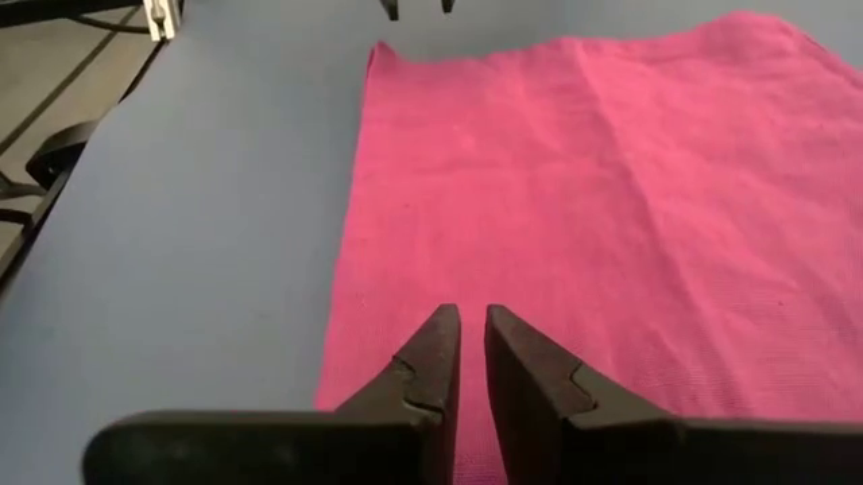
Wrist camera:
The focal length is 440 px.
Prompt: What's the distance from the claw tips to the cloth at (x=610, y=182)?
A. 2 cm B. 10 cm C. 5 cm D. 22 cm
Response: B. 10 cm

